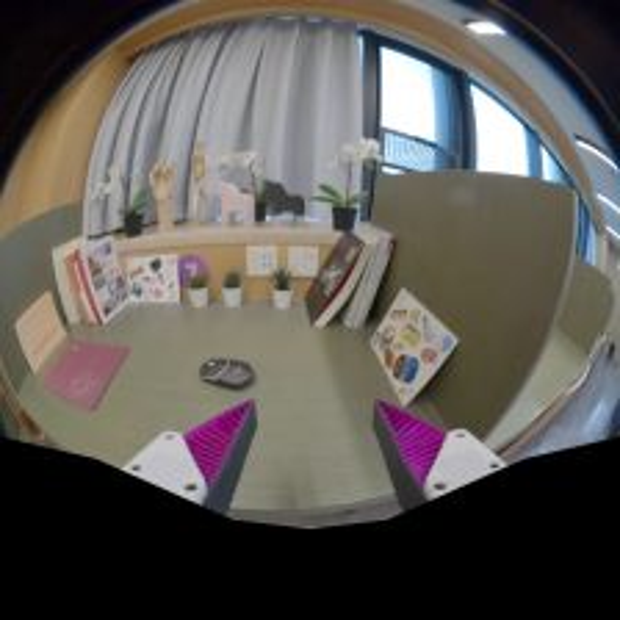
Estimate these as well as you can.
Between point (424,200) and point (220,153), the nearer to the camera turns out to be point (424,200).
Along the camera's viewing axis, point (278,114) is 760mm out.
Checking point (330,142) against point (137,444), the one with less depth is point (137,444).
Point (433,341) sits 376mm from the camera.
